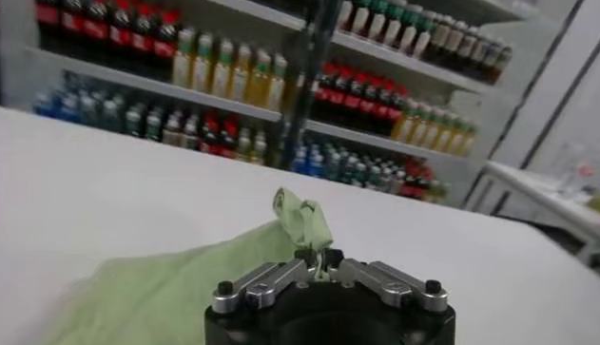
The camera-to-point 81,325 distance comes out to 0.239 meters.
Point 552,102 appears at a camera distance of 2.208 meters.
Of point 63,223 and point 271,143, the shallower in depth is point 63,223.
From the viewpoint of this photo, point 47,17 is 1.036 meters away.
